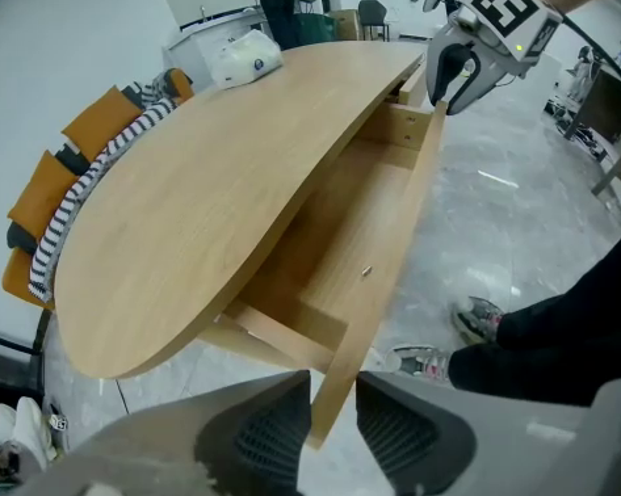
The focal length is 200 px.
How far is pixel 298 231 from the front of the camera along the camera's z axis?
9.10 inches

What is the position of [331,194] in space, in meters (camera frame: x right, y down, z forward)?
(0.026, -0.069, 0.252)

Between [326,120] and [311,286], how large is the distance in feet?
0.54

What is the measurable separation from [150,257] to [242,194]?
8.7cm

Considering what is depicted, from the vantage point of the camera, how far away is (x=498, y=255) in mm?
488

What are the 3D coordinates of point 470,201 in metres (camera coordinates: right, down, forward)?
(0.597, -0.193, 0.612)

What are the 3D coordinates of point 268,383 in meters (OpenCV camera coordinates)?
(-0.021, 0.062, 0.078)

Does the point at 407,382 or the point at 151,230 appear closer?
the point at 407,382

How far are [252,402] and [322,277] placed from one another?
14.3cm

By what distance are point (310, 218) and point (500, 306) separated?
0.61 meters

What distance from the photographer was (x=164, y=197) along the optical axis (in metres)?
0.17

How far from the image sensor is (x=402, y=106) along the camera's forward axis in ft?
0.81

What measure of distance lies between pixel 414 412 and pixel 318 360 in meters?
0.07

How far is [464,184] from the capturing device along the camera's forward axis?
25.96 inches

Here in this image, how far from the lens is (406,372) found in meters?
0.36

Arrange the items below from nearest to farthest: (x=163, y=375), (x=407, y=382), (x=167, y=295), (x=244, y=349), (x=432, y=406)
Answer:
(x=432, y=406)
(x=407, y=382)
(x=167, y=295)
(x=244, y=349)
(x=163, y=375)

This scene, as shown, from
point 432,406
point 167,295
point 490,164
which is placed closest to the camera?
point 432,406

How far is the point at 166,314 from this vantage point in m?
0.10

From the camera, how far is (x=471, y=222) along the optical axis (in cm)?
56.8

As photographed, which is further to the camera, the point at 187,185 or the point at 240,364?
the point at 240,364

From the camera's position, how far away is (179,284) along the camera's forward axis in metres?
0.11

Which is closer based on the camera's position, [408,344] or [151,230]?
[151,230]

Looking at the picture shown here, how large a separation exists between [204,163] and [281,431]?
0.735 ft
